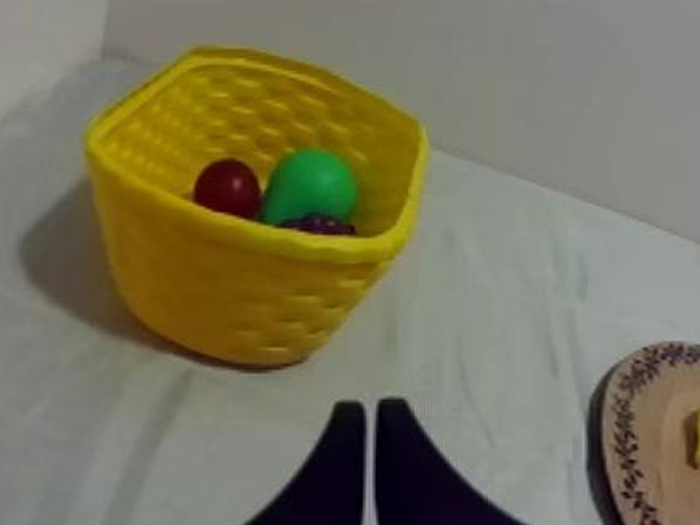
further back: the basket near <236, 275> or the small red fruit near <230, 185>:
the small red fruit
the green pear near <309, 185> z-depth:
420 millimeters
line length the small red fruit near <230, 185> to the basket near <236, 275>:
140 millimeters
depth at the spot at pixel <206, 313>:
313 millimeters
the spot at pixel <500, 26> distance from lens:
581 millimeters
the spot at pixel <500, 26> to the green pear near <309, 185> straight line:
304 millimeters
